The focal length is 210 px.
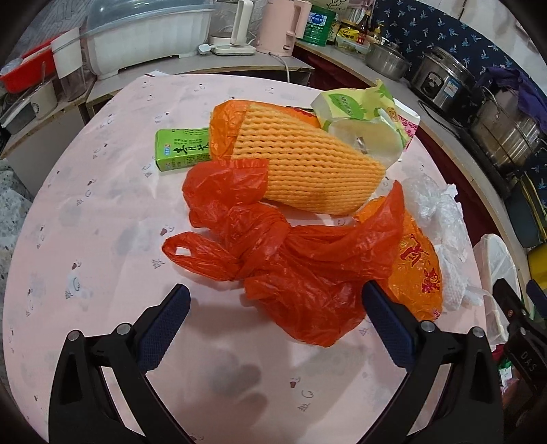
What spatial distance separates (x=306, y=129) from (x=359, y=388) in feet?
0.682

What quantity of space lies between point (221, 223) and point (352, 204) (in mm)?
119

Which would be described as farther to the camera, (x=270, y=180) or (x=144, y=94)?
(x=144, y=94)

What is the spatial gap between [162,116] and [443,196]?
1.276ft

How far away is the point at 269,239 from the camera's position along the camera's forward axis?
118mm

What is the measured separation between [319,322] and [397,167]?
28.2 cm

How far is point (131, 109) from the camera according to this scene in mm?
250

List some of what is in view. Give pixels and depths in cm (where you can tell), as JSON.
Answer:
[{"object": "green carton", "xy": [181, 148], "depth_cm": 18.7}, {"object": "green-yellow wrapper", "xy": [359, 109], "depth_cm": 19.2}, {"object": "orange printed bag", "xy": [417, 269], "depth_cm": 15.4}, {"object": "pink table", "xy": [102, 211], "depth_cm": 15.7}, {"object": "yellow foam net", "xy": [300, 164]}, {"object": "red plastic bag", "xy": [294, 260], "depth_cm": 11.5}]

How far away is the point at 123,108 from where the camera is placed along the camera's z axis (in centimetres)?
24.9

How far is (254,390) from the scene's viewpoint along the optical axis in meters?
0.112

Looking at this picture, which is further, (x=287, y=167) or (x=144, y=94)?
(x=144, y=94)

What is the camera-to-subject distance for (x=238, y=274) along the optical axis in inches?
4.79

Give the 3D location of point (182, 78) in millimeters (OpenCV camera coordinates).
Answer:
(-189, -293, 326)

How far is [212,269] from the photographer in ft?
0.405

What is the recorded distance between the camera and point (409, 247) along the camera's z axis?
16.7 cm

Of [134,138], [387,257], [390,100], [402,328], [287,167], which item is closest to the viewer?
[402,328]

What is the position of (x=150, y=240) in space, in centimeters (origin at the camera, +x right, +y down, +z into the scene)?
(-10.5, 1.6, 15.6)

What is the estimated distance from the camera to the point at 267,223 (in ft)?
0.408
